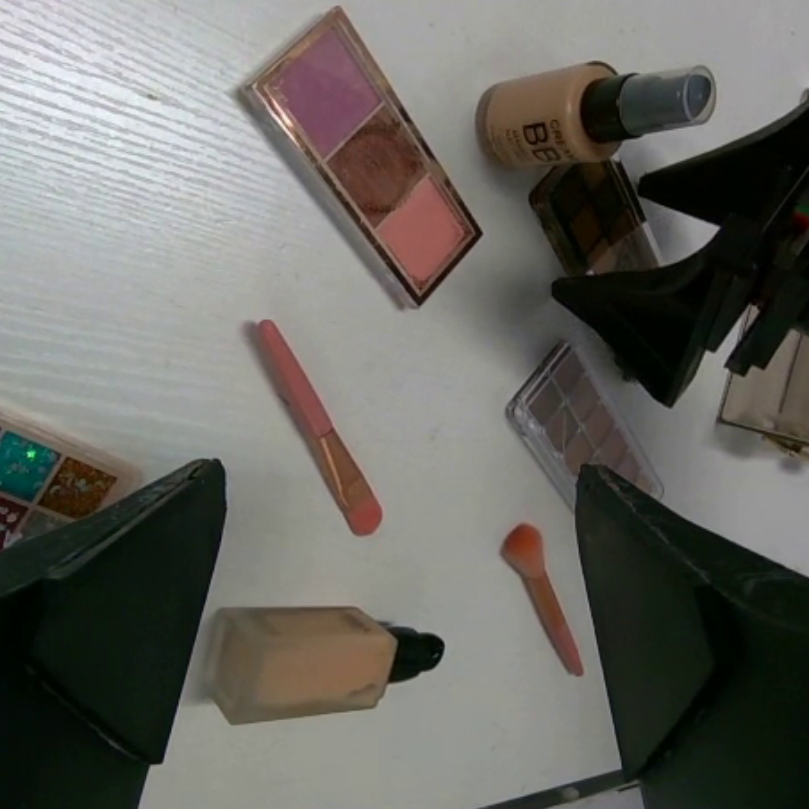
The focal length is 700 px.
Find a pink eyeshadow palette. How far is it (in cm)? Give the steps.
Pixel: (325, 95)
Endpoints: (289, 47), (453, 266)
Apparent size = √((453 − 289)² + (266 − 47)²) = 274 px
True size ≈ 10.3 cm
Distance from the camera = focal length × true size / apparent size = 700 × 10.3 / 274 = 26.3 cm
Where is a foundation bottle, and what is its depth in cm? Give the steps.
Pixel: (575, 113)
Endpoints: (592, 62), (600, 158)
Apparent size = √((600 − 592)² + (158 − 62)²) = 96 px
True size ≈ 3.5 cm
Distance from the camera = focal length × true size / apparent size = 700 × 3.5 / 96 = 25.5 cm
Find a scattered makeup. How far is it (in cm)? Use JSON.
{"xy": [568, 422], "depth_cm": 36.1}
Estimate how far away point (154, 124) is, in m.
0.22
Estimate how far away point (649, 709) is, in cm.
9.9
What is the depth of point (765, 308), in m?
0.26
